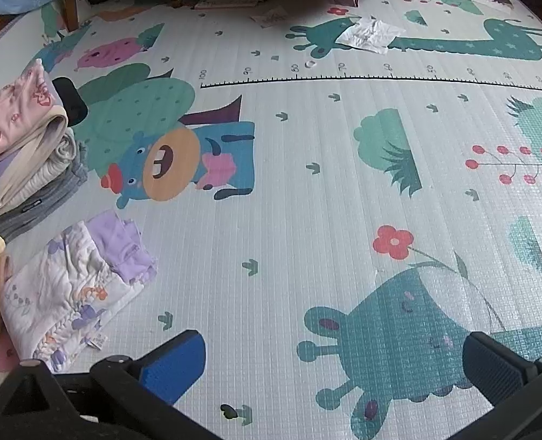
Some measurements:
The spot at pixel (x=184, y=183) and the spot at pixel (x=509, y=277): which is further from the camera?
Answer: spot at pixel (x=184, y=183)
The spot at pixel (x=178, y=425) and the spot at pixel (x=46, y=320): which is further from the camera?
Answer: spot at pixel (x=46, y=320)
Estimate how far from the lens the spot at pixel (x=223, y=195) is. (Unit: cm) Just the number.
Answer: 61.4
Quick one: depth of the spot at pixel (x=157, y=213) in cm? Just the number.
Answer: 60.4
